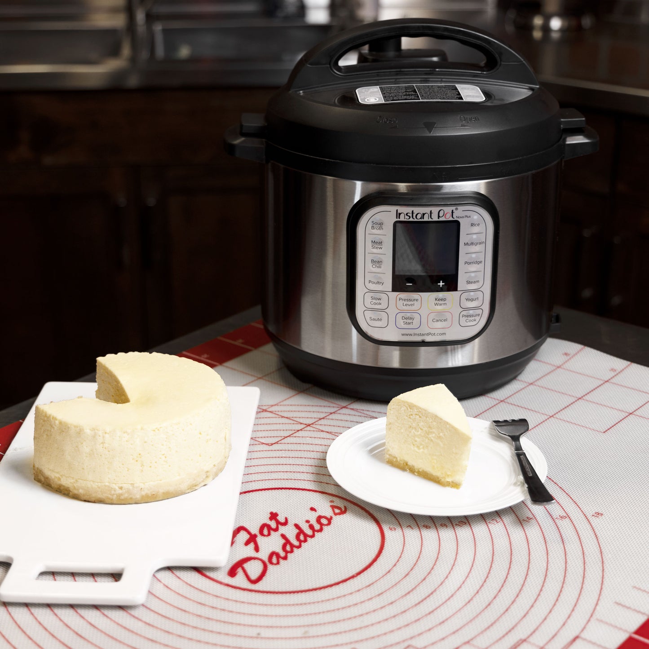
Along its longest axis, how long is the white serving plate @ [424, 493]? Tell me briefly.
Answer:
About 16.3 cm, I think.
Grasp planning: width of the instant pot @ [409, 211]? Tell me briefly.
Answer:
Something like 31.3 cm.
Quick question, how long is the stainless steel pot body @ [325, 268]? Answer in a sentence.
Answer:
It's about 23.8 cm long.
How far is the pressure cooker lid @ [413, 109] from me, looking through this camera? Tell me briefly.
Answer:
Somewhere near 101.0 cm.
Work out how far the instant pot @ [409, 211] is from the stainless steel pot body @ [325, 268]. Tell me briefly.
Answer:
Looks like 9.0 cm.
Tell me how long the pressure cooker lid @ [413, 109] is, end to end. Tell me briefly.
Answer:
Approximately 27.6 cm.
